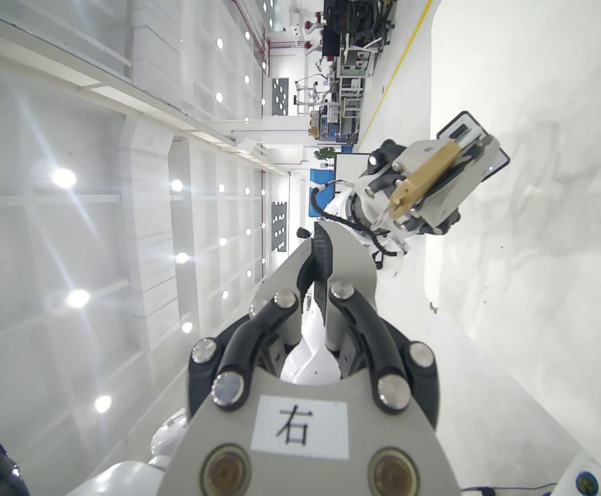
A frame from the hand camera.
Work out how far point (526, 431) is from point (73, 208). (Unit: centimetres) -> 463.5
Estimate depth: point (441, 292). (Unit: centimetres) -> 50.5
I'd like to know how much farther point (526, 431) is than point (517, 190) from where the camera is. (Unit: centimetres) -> 61.7
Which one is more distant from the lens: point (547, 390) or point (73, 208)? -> point (73, 208)
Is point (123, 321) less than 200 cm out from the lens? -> No.
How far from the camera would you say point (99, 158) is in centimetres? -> 316.4
